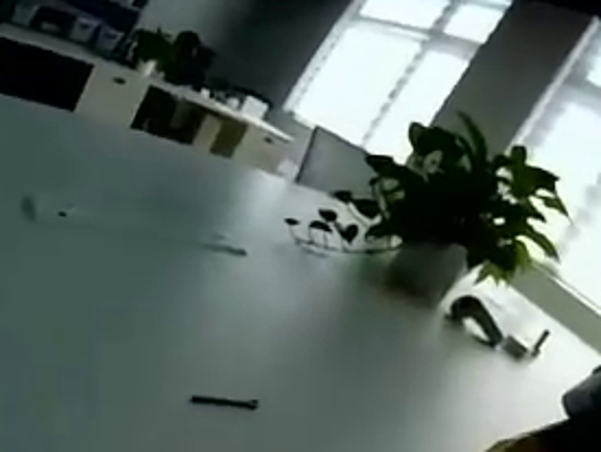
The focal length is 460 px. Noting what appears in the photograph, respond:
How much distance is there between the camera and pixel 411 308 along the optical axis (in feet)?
2.48

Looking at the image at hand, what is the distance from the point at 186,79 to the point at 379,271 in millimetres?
3112

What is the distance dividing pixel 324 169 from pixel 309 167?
7.3 cm

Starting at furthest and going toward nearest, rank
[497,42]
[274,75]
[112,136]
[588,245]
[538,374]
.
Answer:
1. [274,75]
2. [497,42]
3. [588,245]
4. [112,136]
5. [538,374]

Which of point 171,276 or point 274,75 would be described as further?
point 274,75

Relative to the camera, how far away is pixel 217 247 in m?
0.59

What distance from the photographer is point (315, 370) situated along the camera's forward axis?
1.341 feet

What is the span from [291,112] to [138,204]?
3.79 m

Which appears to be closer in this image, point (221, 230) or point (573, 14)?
point (221, 230)

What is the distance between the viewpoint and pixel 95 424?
23.0cm

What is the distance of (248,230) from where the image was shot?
71.7cm

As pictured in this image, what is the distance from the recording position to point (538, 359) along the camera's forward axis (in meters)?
0.89

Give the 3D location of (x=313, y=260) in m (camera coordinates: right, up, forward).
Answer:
(0.021, -0.055, 0.733)

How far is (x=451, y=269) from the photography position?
85.1 cm

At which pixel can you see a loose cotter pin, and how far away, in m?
(226,402), 0.303 m

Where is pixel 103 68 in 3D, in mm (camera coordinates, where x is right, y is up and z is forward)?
(-1207, 996, 2512)

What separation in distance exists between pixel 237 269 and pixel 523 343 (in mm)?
637

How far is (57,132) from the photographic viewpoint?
2.414ft
